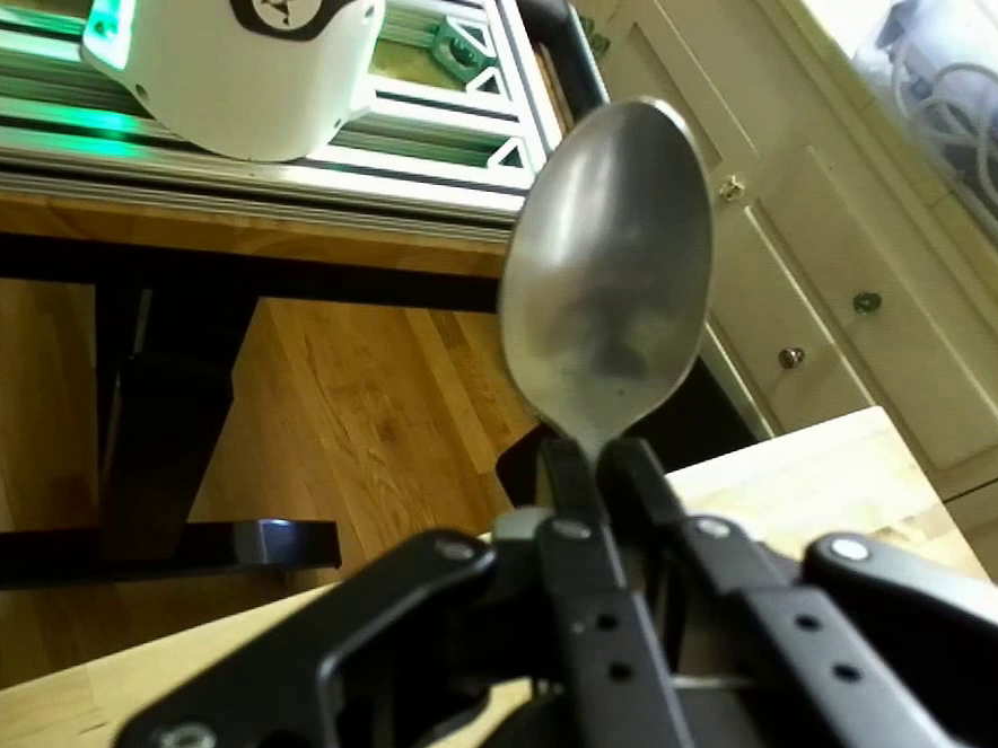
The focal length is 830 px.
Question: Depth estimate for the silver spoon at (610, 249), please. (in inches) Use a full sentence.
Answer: In this image, the depth of the silver spoon at (610, 249) is roughly 6.5 inches.

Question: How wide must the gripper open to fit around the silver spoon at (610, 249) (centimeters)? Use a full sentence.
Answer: In reality, the silver spoon at (610, 249) is 4.2 centimeters wide.

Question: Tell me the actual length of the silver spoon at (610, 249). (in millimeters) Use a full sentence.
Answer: The physical length of the silver spoon at (610, 249) comes to roughly 68 millimeters.

